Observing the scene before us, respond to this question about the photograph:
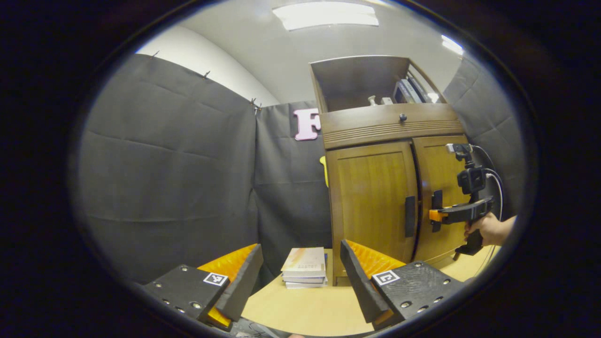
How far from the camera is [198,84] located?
845 mm

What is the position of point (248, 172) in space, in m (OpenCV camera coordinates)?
(-0.453, 0.012, 1.260)

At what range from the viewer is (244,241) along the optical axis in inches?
40.86

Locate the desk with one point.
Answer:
(305,310)

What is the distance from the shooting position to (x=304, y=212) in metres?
1.183

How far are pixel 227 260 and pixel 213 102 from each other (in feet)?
4.422

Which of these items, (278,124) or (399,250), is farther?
(278,124)

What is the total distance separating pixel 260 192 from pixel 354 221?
950mm

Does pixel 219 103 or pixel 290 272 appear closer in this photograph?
pixel 290 272

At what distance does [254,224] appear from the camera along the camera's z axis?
1.187 meters

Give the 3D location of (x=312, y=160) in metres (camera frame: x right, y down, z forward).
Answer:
(0.108, -0.104, 1.236)

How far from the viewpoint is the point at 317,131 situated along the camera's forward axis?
128.0cm

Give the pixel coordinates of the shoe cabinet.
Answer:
(375, 188)

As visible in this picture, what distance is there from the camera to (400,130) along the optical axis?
0.452m

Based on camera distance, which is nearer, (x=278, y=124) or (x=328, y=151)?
(x=328, y=151)

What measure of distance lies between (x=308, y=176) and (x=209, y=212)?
0.825 meters

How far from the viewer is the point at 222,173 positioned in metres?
1.022

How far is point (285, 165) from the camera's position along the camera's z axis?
4.146 ft

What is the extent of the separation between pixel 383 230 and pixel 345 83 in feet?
3.289
